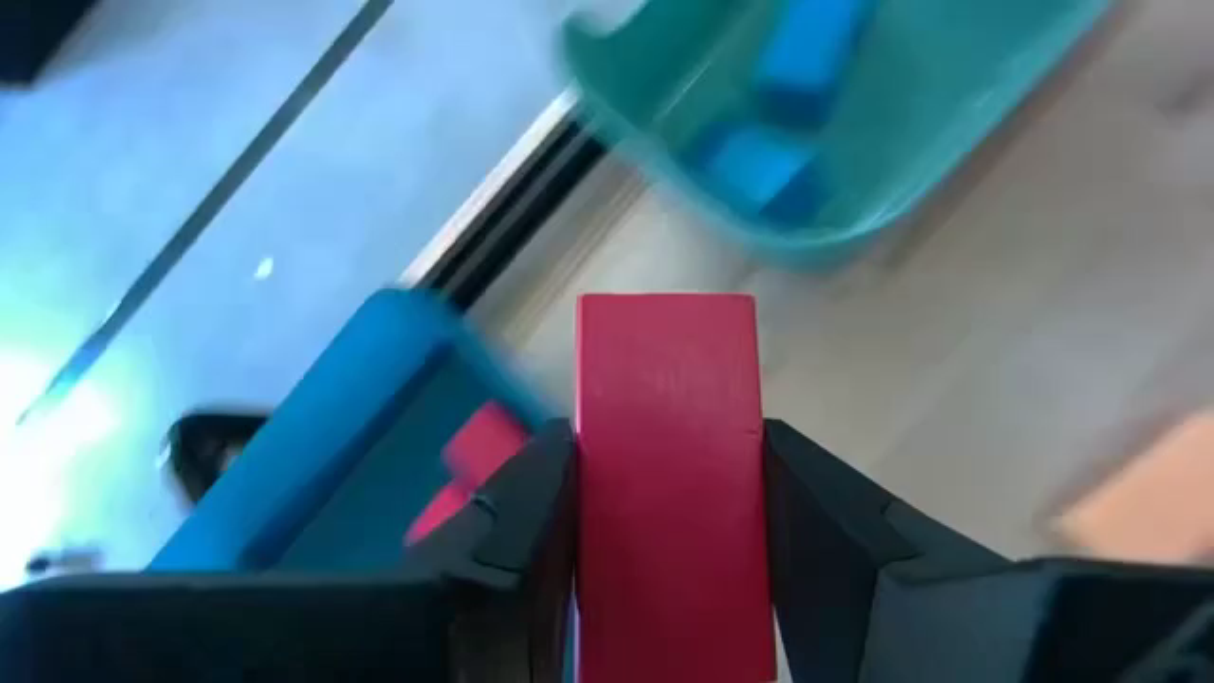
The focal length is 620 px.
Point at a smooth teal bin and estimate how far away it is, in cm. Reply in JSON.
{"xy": [955, 55], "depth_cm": 25.2}
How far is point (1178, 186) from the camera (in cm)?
22.3
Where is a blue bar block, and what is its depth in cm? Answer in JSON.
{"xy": [810, 48], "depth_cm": 24.0}
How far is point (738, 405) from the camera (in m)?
0.094
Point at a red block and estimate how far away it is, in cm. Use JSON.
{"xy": [672, 530], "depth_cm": 9.0}
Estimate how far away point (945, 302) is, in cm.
24.0
